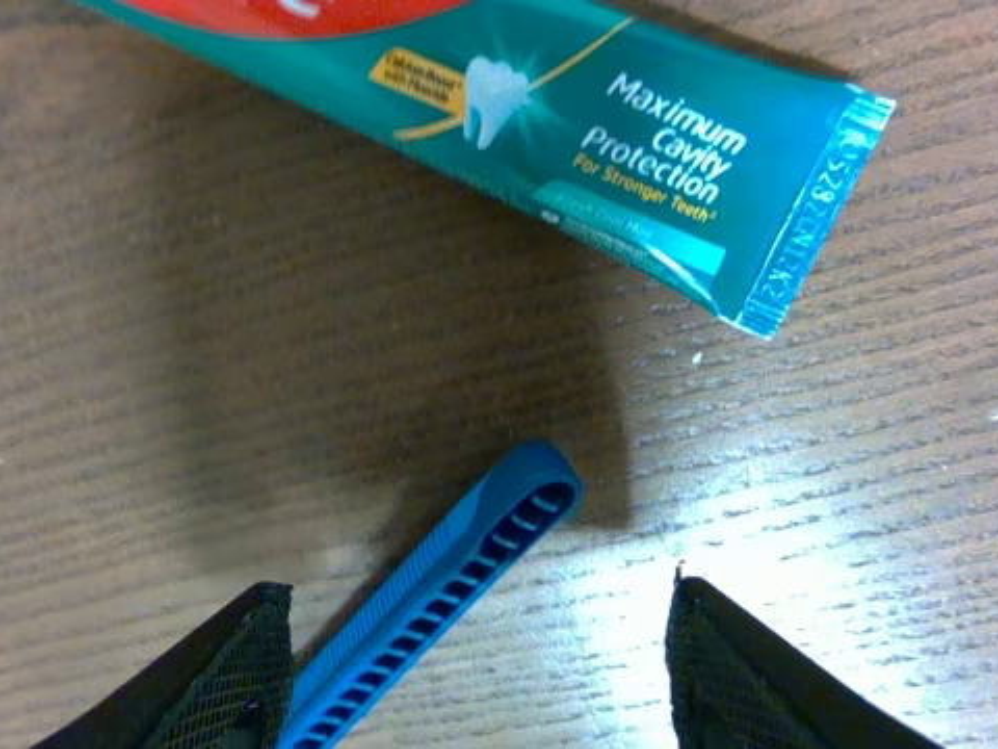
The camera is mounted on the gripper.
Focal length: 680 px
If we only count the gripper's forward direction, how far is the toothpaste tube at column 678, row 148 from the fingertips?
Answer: ~2.0 cm
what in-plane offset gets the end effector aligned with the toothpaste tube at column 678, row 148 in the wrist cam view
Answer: right by 2.9 cm and up by 6.0 cm
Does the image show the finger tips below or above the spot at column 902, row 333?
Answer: below
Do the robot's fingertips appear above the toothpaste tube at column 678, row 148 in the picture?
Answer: no
